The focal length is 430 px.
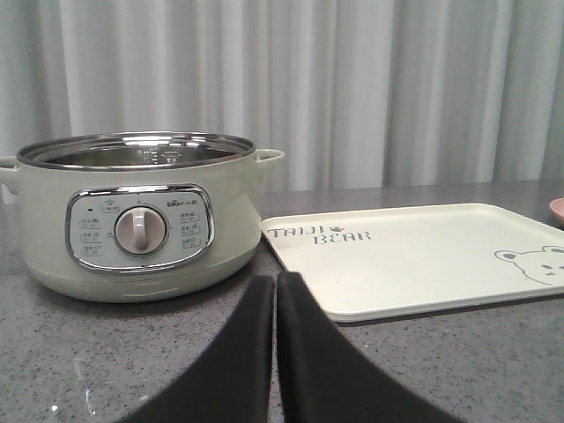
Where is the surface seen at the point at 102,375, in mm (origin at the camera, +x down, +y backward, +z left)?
(130, -312, 119)

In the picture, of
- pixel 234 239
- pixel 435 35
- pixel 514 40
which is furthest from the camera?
pixel 514 40

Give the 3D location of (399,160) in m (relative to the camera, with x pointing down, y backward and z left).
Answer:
(-0.066, -0.884, -0.263)

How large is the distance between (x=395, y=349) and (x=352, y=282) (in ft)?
0.343

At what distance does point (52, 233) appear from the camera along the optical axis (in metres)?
0.371

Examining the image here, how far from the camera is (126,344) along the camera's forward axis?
0.349m

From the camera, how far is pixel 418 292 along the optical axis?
1.387 ft

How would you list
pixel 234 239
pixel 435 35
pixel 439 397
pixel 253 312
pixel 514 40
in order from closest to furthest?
pixel 253 312, pixel 439 397, pixel 234 239, pixel 435 35, pixel 514 40

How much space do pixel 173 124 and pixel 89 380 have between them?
0.520 metres

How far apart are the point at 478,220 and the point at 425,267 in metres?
0.205

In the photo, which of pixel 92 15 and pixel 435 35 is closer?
pixel 92 15

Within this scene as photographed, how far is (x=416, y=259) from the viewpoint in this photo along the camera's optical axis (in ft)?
1.634

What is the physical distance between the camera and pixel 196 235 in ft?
1.233

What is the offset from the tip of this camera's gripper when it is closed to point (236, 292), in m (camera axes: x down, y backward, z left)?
(0.069, -0.313, 0.034)

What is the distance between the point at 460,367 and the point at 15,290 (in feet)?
1.355

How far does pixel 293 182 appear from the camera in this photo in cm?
84.3

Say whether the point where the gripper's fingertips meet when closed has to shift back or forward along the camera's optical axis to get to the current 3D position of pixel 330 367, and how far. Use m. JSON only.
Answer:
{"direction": "back", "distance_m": 0.048}

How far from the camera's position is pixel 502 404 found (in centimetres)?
28.5

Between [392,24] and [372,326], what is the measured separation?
60.1 cm

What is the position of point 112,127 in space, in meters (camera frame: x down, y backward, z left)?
(-0.115, -0.763, 0.276)

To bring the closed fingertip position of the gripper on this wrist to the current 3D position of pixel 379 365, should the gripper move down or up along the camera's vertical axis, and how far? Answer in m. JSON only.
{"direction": "down", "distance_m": 0.098}

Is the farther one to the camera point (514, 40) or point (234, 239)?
point (514, 40)

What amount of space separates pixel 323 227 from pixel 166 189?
0.295m

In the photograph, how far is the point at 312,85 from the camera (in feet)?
2.591

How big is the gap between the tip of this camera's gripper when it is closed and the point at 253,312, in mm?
28

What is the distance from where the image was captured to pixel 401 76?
839 millimetres
